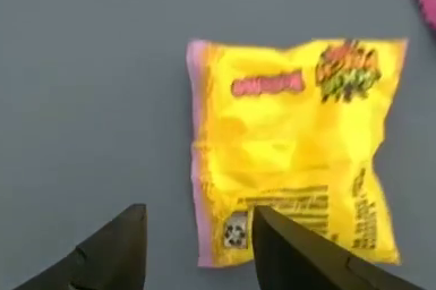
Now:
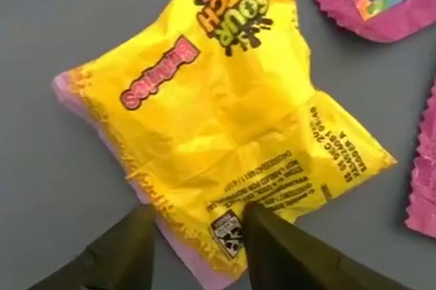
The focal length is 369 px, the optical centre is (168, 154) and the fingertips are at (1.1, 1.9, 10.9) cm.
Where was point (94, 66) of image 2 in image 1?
[229, 50]
